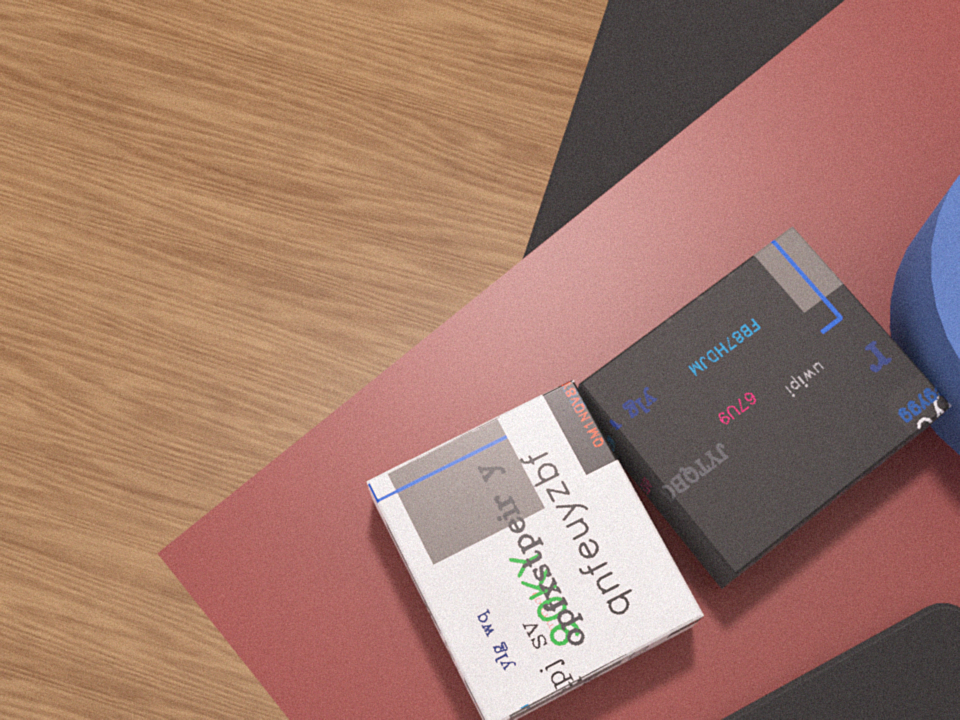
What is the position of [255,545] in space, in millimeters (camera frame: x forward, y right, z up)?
(470, -71, -59)

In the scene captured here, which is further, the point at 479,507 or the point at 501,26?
the point at 501,26

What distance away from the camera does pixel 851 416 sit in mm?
454

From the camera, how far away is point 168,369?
136.5 cm

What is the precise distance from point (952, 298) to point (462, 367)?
15.5cm

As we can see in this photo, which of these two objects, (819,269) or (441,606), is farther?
(819,269)

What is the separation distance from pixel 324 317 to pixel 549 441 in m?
0.944

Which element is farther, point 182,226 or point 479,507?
point 182,226

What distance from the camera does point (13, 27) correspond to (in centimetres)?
147.3

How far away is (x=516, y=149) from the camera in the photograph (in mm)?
1431

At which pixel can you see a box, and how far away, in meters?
(759,405), 0.455 meters

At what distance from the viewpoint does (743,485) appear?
447mm

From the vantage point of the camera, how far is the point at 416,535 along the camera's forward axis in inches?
17.48

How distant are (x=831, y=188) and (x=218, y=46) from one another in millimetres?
1062

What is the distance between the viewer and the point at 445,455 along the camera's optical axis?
451 mm

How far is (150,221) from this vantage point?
141.0 cm

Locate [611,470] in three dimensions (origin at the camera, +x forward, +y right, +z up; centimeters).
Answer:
(45.0, 4.0, -3.3)

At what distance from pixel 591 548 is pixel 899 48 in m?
0.216
